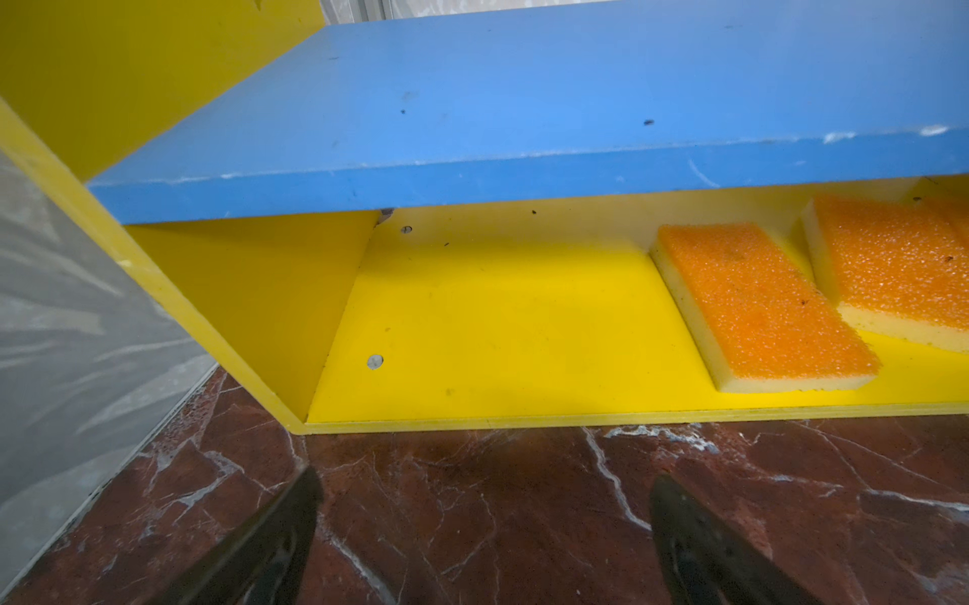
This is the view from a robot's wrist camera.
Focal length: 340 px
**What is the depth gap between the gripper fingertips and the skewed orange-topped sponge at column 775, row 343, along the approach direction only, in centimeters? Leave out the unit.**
8.4

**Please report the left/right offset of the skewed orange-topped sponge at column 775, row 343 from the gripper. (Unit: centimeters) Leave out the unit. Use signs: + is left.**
-15.3

